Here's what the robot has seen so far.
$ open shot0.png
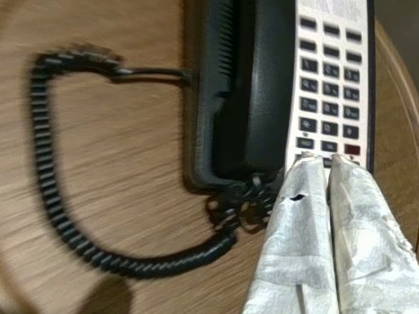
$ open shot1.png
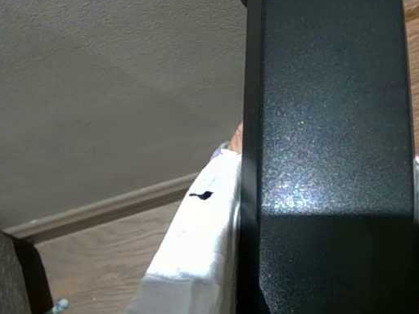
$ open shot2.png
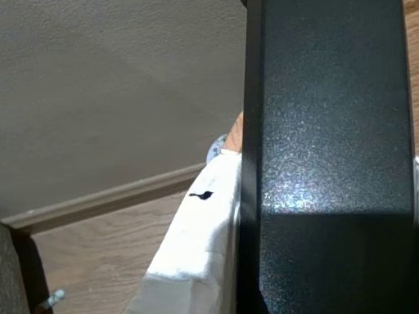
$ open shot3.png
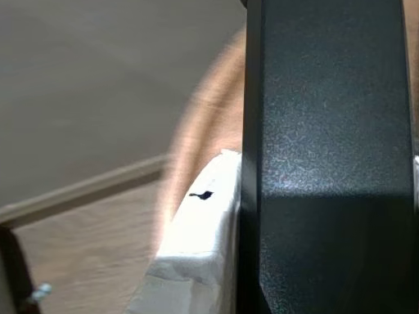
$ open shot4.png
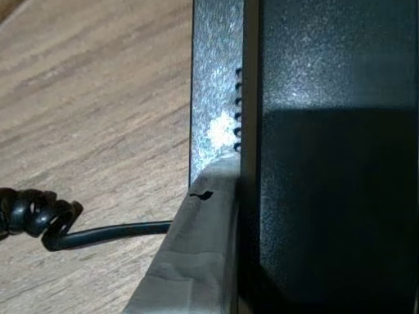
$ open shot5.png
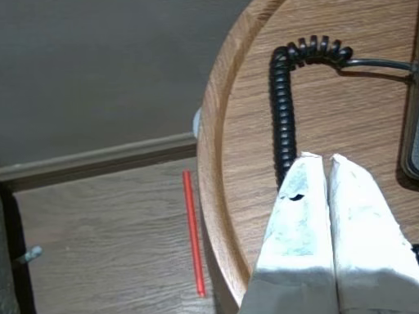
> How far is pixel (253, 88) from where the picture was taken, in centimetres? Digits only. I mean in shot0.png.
31.9
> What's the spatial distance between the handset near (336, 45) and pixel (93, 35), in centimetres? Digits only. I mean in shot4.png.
11.0
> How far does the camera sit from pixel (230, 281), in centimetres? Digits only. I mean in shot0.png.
36.8
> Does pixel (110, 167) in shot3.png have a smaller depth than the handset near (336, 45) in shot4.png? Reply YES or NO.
NO.
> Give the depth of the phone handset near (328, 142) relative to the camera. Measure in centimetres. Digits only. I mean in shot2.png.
9.7
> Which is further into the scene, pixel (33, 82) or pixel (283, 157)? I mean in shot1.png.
pixel (33, 82)
